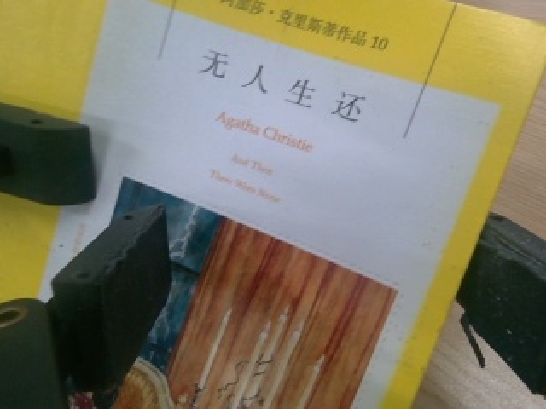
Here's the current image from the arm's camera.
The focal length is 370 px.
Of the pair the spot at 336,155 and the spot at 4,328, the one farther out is the spot at 336,155.
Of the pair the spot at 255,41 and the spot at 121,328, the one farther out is the spot at 255,41.
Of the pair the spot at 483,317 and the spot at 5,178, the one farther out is the spot at 5,178.
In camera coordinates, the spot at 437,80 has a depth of 8.5 centimeters.
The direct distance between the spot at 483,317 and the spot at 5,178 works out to 12.6 centimeters.
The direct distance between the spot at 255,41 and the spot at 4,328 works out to 8.0 centimeters.
